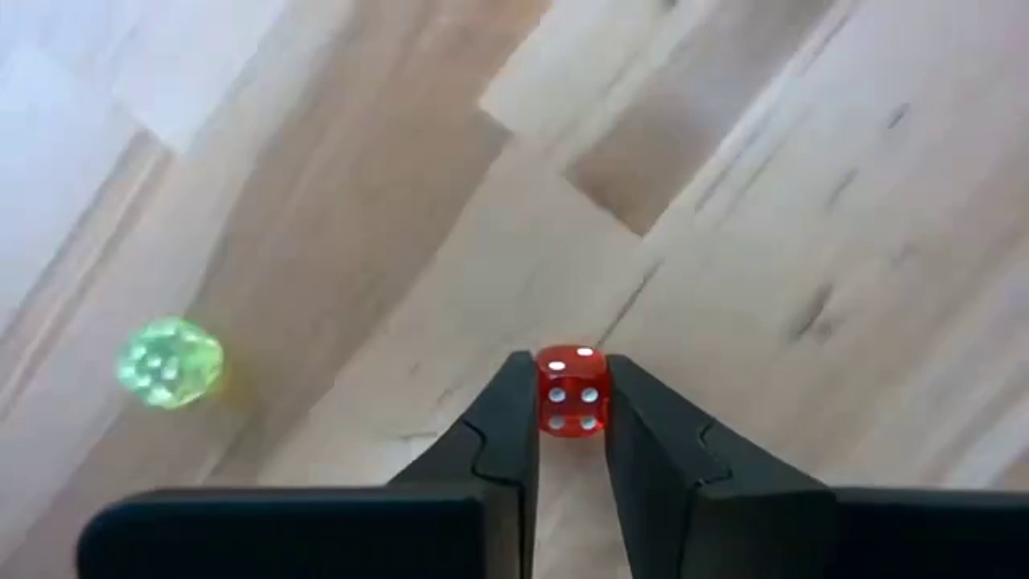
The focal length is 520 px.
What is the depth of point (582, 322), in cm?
11.2
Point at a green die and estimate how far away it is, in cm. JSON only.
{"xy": [169, 362], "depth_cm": 11.5}
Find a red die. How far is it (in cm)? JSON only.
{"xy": [569, 391], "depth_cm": 9.5}
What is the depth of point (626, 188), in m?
0.109
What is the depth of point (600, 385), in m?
0.096
